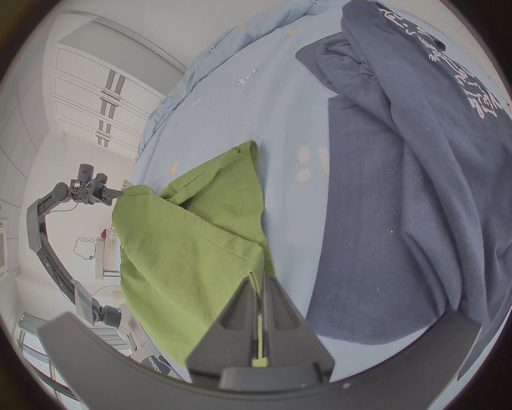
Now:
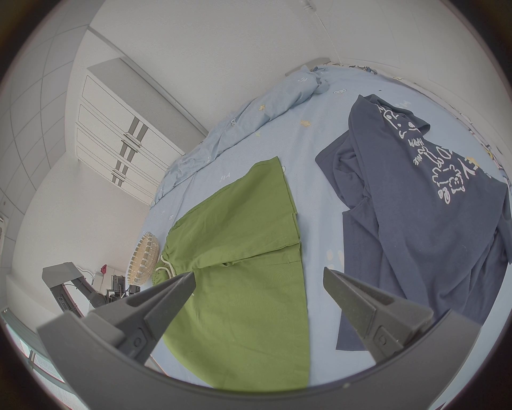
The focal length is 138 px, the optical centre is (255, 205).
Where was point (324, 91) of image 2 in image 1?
[320, 12]
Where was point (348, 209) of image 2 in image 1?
[337, 94]
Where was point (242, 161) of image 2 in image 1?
[214, 82]
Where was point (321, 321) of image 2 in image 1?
[281, 274]
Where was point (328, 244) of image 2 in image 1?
[303, 141]
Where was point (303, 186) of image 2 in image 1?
[275, 82]
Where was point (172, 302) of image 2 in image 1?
on the gripper
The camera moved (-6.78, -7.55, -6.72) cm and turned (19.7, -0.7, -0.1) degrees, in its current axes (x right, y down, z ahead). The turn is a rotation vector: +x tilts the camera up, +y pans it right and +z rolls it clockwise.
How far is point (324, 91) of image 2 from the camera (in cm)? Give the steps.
Match in image 1: (320, 12)
Lens distortion: too large to triangulate
Depth ≈ 42.6 cm
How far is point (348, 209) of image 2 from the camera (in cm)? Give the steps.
Match in image 1: (337, 94)
Lens distortion: too large to triangulate
Depth ≈ 19.9 cm
